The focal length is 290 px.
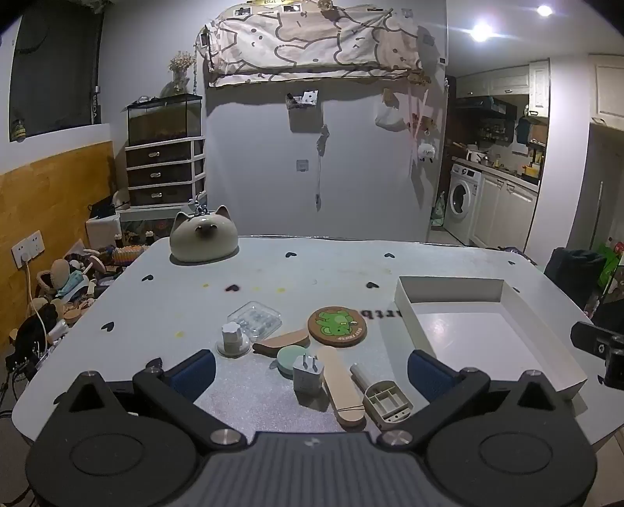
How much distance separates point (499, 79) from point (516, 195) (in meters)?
1.219

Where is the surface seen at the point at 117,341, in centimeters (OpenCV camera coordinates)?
(-33.2, 9.6, 41.4)

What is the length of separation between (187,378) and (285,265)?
56.4 centimetres

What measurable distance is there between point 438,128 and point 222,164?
3.431ft

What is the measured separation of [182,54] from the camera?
87.3 centimetres

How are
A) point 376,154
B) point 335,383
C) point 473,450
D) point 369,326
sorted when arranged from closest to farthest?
point 473,450 < point 335,383 < point 369,326 < point 376,154

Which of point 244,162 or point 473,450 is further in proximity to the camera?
point 244,162

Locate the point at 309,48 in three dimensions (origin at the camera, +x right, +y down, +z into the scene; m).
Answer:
(-0.008, -1.022, 0.949)

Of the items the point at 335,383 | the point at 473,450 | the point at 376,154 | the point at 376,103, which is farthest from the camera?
the point at 376,154

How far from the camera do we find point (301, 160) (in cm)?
125.7

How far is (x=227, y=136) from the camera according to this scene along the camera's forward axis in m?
1.189

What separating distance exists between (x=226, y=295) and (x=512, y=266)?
2.600 ft

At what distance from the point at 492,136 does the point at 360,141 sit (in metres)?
2.570

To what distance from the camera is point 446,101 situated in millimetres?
1075

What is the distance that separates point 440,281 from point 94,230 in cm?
137.4

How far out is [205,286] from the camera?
0.581 m

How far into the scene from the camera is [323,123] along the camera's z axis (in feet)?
3.818

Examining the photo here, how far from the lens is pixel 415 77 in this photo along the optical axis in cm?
99.0

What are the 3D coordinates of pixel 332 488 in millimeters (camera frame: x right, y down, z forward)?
(4, 38, 45)

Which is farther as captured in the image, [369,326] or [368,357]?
[369,326]

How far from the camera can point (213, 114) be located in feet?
3.694

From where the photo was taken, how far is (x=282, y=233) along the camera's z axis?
142.6cm

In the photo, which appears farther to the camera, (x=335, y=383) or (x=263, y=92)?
(x=263, y=92)
